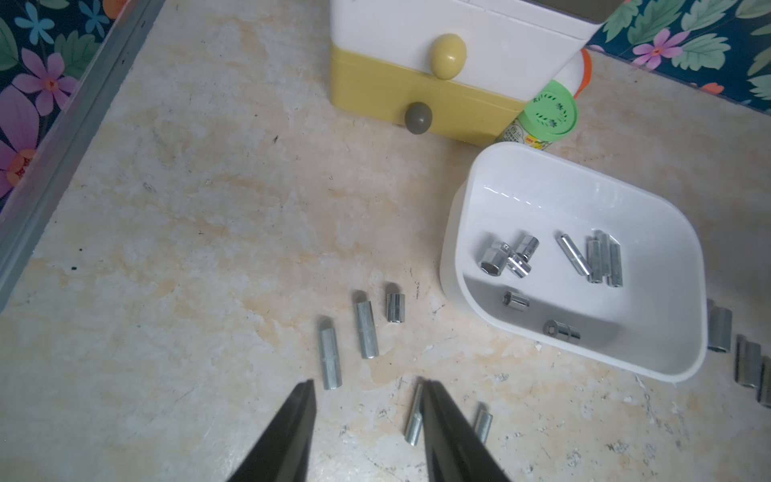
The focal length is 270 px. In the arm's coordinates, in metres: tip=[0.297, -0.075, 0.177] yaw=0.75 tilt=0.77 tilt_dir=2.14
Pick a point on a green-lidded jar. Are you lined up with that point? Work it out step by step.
Green-lidded jar: at (547, 119)
Spot straight below the gripper: (345, 351)
Error right in the picture ~ 0.208 m
Error up in the picture ~ 0.222 m
Picture right, in the arm's axes = (cos(yaw), sin(yaw)) = (cos(0.75), sin(0.75)) = (0.732, 0.682)
Picture up, in the arm's axes = (-sin(yaw), cos(yaw)) = (-0.682, 0.732)
Move = error right * picture right + error up * picture up = 0.208 * (0.732, 0.682) + 0.222 * (-0.682, 0.732) = (0.001, 0.304) m
Target = tip + move = (0.297, -0.075) + (0.001, 0.304) = (0.298, 0.229) m
Distance to move = sqrt(0.001**2 + 0.304**2) = 0.304 m
Lined up (within 0.02 m)? 0.304 >= 0.02, so no
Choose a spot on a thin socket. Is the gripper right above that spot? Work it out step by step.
Thin socket: at (368, 337)
Spot straight below the gripper: (345, 351)
Error right in the picture ~ 0.019 m
Error up in the picture ~ 0.012 m
Picture right, in the arm's axes = (cos(yaw), sin(yaw)) = (cos(0.75), sin(0.75)) = (0.732, 0.682)
Picture up, in the arm's axes = (-sin(yaw), cos(yaw)) = (-0.682, 0.732)
Move = error right * picture right + error up * picture up = 0.019 * (0.732, 0.682) + 0.012 * (-0.682, 0.732) = (0.006, 0.022) m
Target = tip + move = (0.297, -0.075) + (0.006, 0.022) = (0.303, -0.053) m
Distance to move = sqrt(0.006**2 + 0.022**2) = 0.023 m
Lined up (within 0.02 m)? 0.023 >= 0.02, so no
